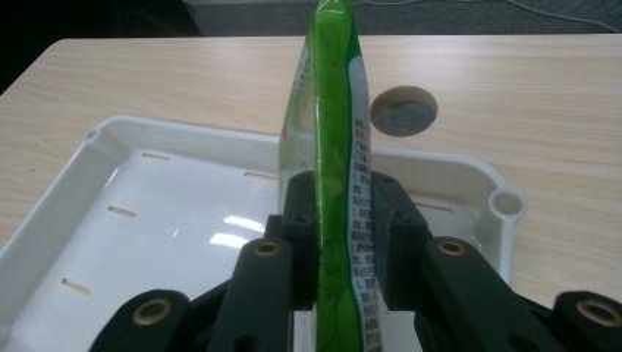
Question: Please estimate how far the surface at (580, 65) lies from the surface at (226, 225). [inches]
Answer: approx. 10.9 inches

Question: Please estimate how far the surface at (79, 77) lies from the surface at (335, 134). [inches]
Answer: approx. 18.1 inches

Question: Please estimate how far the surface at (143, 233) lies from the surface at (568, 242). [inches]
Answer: approx. 11.2 inches

